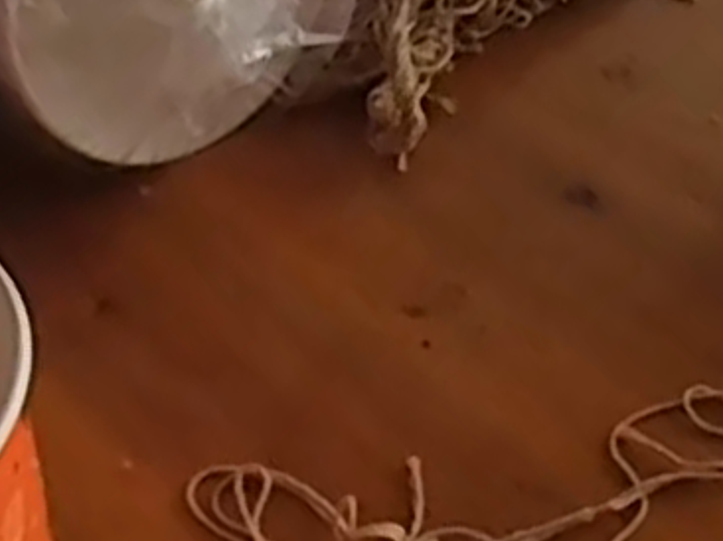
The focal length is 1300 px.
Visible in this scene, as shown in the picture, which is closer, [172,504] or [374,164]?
[172,504]

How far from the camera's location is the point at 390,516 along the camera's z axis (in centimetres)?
47.2

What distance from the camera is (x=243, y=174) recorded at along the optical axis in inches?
24.79

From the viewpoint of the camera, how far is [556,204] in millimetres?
602

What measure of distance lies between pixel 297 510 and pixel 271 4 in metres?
0.210

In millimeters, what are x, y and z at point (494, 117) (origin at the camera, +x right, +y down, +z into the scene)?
(67, -77, 652)

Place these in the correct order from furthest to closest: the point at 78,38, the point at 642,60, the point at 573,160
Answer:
the point at 642,60 > the point at 573,160 > the point at 78,38

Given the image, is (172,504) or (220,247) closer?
(172,504)

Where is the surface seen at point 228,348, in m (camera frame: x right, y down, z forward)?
(-0.056, 0.033, 0.548)

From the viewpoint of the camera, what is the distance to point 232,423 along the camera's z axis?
0.513 metres

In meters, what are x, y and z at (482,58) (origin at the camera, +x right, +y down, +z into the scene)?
(0.065, -0.112, 0.690)

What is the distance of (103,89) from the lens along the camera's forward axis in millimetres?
581

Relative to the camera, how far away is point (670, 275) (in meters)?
0.559

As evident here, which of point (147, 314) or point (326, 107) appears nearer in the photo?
point (147, 314)

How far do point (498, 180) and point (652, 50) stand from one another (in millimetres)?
145

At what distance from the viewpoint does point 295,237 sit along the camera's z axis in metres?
0.599

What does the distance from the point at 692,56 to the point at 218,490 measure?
1.185ft

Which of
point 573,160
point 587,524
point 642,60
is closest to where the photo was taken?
point 587,524

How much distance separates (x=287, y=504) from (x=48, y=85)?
0.214m

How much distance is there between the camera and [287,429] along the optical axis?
0.509 metres

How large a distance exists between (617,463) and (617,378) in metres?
0.046

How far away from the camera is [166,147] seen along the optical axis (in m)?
0.617

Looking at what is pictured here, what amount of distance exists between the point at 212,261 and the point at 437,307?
107 millimetres
